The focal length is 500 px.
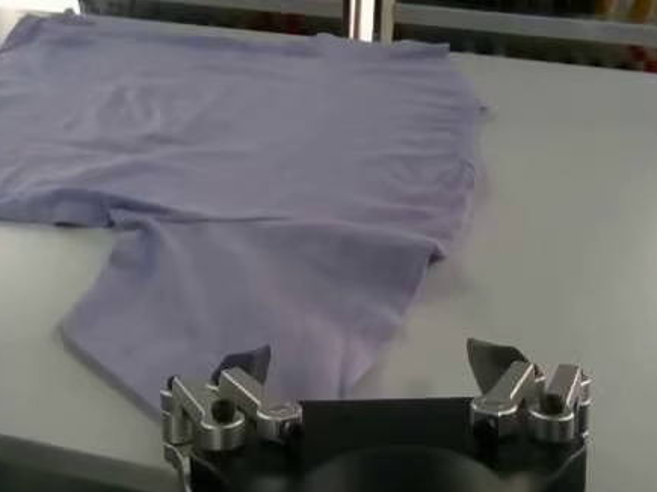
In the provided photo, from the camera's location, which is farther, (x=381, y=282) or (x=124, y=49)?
(x=124, y=49)

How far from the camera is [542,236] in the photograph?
13.44 inches

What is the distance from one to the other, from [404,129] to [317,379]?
0.946 ft

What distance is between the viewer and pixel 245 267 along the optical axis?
0.30 metres

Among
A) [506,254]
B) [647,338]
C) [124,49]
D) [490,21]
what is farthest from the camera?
[490,21]

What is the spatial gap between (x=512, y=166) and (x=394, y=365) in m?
0.24

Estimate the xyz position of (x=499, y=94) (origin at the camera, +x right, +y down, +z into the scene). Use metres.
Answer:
(0.185, -0.164, 0.531)

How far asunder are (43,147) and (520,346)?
0.39m

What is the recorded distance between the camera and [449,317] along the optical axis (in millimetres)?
283

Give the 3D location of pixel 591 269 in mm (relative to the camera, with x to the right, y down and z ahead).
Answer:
(171, 15, 315)

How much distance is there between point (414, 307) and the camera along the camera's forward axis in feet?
0.95

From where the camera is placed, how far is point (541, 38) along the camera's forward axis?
1227 mm

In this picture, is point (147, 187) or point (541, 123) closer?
point (147, 187)

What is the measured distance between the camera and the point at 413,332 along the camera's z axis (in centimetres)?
27.4

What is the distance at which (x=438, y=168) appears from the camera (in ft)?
1.33

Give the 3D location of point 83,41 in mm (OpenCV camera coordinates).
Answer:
(-300, -251, 632)

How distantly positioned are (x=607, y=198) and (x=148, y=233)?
1.110 ft

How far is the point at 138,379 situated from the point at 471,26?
106.9cm

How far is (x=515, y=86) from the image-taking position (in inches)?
21.52

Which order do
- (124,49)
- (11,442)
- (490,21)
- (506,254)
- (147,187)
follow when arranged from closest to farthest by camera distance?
(11,442) < (506,254) < (147,187) < (124,49) < (490,21)

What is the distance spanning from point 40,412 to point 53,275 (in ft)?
0.32

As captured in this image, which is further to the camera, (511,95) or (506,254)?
(511,95)

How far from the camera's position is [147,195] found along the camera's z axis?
0.36m
